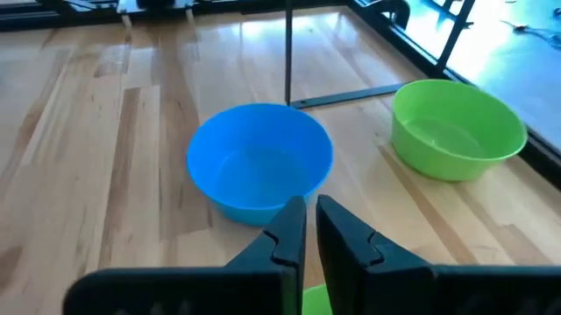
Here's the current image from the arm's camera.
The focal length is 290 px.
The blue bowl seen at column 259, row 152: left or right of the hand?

left

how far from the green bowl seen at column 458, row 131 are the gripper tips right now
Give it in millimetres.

285 millimetres

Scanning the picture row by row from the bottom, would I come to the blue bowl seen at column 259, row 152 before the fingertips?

no

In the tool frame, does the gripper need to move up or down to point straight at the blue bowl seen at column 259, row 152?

down

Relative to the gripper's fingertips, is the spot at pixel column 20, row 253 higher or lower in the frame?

lower

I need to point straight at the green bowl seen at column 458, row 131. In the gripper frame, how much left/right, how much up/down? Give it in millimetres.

right: 185 millimetres, then down: 28 millimetres

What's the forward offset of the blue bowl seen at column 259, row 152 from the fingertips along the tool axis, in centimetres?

18.0 centimetres

